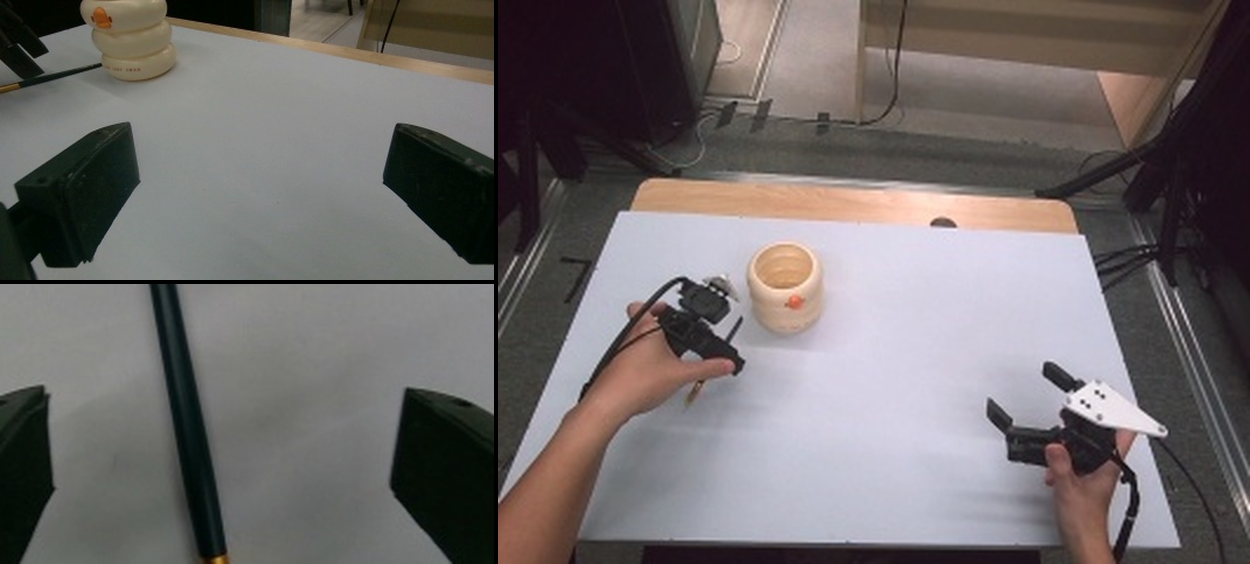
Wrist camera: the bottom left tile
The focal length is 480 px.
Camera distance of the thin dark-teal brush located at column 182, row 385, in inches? 4.8 in or so.
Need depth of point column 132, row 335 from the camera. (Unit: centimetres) Somewhere near 12.1 cm.
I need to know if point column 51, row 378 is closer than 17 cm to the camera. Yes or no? yes
